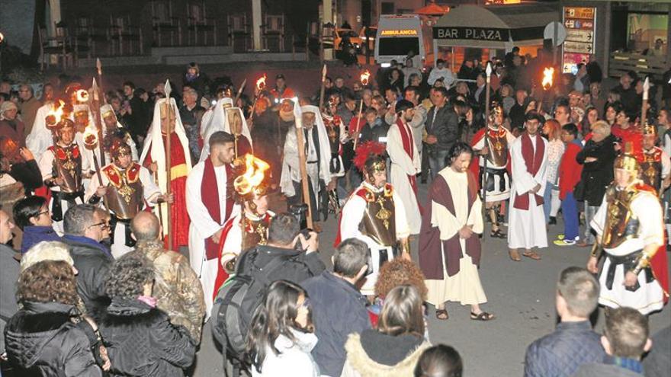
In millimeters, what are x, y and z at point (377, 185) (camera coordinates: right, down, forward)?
(414, -30, 8469)

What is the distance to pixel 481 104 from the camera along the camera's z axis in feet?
58.1

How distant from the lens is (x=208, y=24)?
28828 mm

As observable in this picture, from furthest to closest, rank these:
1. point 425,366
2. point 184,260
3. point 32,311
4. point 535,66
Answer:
1. point 535,66
2. point 184,260
3. point 32,311
4. point 425,366

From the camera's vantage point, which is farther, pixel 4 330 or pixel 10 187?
pixel 10 187

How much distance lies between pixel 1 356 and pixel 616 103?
9.53 meters

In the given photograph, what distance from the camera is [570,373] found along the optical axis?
4938 millimetres

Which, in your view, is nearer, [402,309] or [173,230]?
[402,309]

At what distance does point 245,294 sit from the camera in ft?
19.3

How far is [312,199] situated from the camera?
12.8 meters

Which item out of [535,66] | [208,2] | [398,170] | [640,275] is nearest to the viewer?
[640,275]

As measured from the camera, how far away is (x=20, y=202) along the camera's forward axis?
7.60 m

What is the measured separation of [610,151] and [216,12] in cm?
2035

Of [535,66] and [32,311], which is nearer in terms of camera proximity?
[32,311]

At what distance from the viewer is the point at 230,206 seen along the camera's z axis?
9.01m

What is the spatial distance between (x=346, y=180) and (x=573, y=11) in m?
12.3

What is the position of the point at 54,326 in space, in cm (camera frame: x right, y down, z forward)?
(-170, 84, 525)

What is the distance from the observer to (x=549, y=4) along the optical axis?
3000cm

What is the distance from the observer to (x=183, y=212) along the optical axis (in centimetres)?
1055

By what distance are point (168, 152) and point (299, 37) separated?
2244 cm

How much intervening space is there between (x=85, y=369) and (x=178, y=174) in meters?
5.62

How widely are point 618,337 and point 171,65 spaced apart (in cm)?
2280

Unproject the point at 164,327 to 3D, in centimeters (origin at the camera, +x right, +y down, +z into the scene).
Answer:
(-106, 87, 538)
